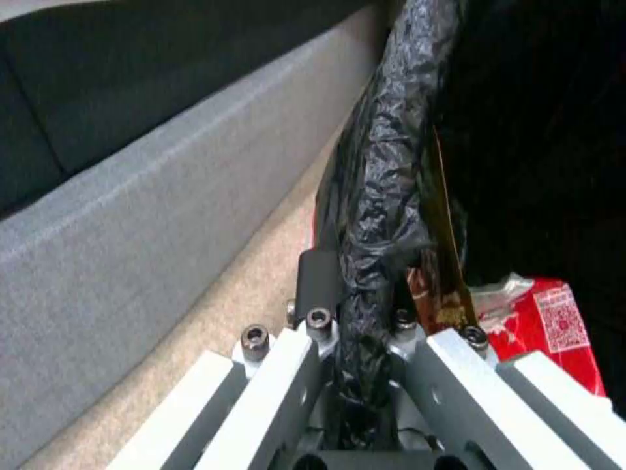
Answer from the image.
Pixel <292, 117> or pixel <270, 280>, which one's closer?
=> Pixel <270, 280>.
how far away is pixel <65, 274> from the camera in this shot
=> Approx. 29.5 cm.
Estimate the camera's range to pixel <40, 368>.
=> Approx. 30.2 cm.
